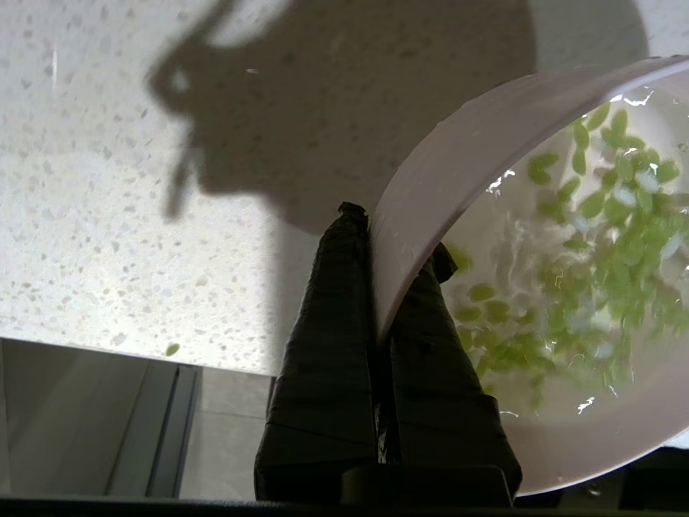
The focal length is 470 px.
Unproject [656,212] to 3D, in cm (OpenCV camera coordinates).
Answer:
(9.3, -1.4, 14.3)

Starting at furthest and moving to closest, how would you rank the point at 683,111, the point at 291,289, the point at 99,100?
the point at 291,289 > the point at 99,100 > the point at 683,111

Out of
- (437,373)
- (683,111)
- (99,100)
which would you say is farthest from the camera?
(99,100)

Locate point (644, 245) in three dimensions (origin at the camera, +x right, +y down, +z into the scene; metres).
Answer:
(0.092, -0.004, 0.147)

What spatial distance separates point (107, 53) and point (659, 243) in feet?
0.627

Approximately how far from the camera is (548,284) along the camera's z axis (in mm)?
153

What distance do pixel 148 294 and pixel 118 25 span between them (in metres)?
0.109

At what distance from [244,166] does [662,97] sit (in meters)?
0.139

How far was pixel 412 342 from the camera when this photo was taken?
9.2 centimetres

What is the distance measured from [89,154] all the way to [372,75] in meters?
0.113

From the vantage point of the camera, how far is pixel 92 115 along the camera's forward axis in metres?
0.167

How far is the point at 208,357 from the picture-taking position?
233mm

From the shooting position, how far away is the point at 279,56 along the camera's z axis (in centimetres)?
17.1

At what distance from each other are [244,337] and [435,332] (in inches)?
6.09

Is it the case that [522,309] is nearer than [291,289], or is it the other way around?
[522,309]

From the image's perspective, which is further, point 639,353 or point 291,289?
point 291,289

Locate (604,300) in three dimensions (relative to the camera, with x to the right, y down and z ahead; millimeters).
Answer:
(83, 13, 153)

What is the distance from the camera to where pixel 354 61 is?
178mm

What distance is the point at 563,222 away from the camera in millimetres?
148

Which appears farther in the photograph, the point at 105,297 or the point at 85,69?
the point at 105,297

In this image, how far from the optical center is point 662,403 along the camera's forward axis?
156 millimetres

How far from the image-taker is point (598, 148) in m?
0.139

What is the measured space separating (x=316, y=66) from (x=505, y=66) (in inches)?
3.02
